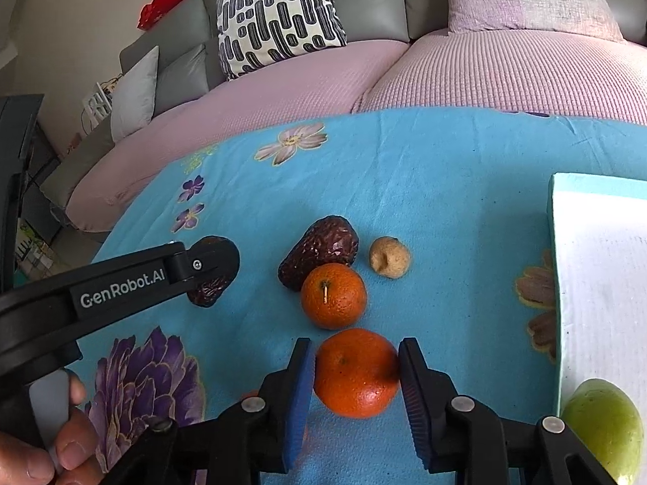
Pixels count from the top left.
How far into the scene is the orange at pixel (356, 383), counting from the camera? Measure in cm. 11.1 centimeters.
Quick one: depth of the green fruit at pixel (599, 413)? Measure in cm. 7.4 centimeters.
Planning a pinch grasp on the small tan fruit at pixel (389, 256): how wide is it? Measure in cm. 2.4 centimeters.
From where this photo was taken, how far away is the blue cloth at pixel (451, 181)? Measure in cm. 21.1 centimeters.
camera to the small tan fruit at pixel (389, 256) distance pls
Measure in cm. 16.8 centimeters.
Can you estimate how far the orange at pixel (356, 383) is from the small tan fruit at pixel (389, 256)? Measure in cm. 7.8 centimeters.
